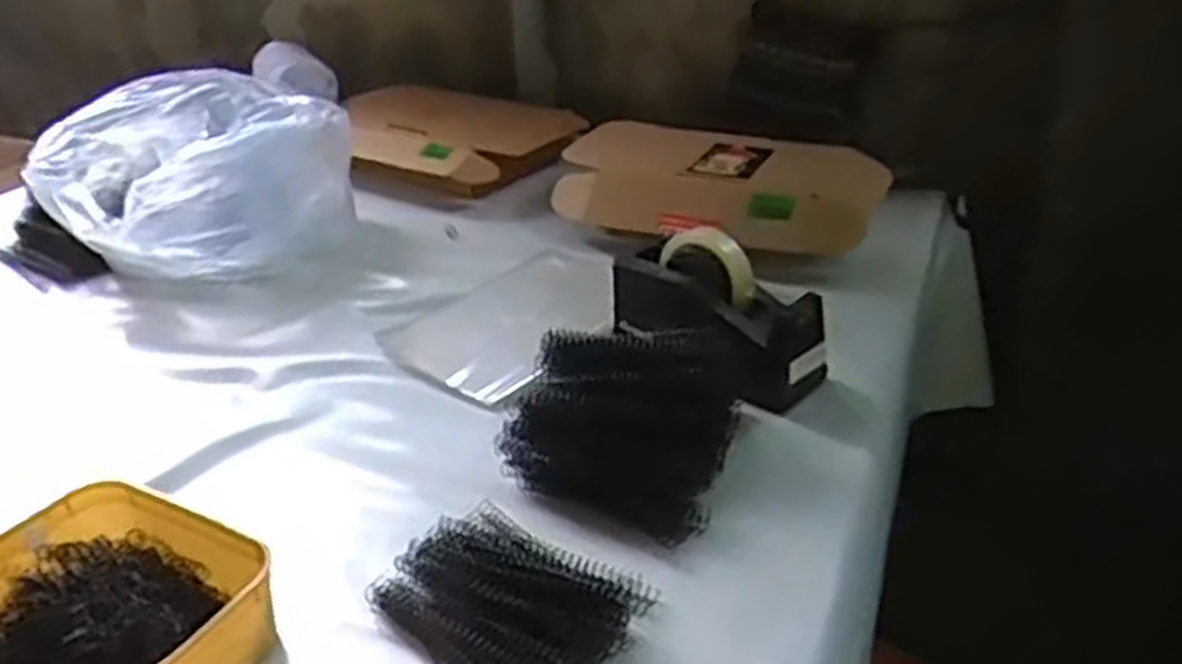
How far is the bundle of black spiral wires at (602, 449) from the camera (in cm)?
78.7
